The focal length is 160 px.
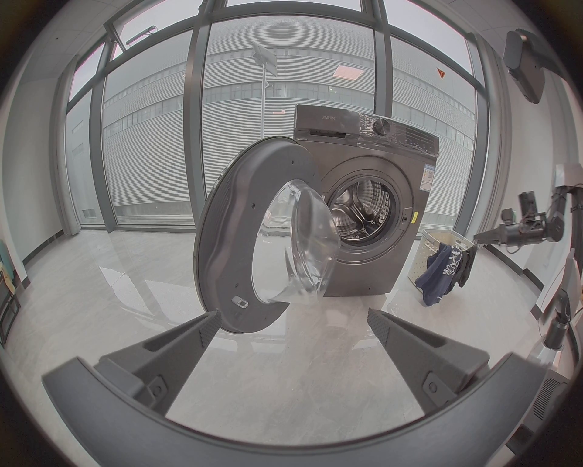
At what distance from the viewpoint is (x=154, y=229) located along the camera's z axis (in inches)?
52.58

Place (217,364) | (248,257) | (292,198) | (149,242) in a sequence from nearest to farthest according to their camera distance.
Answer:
1. (248,257)
2. (292,198)
3. (217,364)
4. (149,242)

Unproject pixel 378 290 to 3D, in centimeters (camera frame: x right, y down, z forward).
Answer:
(48.1, 31.5, 77.1)

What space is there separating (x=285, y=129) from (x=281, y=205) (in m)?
1.115

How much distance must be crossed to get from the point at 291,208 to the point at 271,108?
118.6 centimetres

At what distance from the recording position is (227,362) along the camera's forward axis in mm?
468

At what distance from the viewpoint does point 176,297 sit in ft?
2.335

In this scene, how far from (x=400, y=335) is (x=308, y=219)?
246 millimetres

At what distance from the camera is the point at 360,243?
26.88 inches

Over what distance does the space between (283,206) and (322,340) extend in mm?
606

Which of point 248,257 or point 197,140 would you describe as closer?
point 248,257

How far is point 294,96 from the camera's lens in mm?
965

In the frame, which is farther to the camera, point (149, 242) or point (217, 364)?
point (149, 242)

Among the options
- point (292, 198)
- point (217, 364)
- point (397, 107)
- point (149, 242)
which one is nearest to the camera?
point (292, 198)

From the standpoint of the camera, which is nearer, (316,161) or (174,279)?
(316,161)

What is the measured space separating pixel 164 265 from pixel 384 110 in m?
1.965

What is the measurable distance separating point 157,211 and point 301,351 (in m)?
1.784

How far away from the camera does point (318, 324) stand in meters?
0.650

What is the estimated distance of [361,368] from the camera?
456 millimetres

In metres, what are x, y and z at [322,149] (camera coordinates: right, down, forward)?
(0.102, -0.278, 0.480)

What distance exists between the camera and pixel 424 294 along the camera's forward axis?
71.2cm

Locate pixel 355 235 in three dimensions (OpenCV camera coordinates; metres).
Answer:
(0.320, 0.010, 0.758)

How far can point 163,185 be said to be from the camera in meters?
1.227
